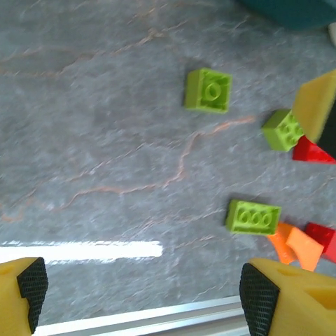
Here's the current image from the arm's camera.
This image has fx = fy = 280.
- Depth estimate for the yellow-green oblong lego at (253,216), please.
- around 281 mm
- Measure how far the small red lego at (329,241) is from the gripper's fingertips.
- around 312 mm
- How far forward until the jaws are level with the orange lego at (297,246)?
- around 156 mm
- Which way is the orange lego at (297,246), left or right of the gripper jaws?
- right
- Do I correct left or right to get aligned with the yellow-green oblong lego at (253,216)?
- right
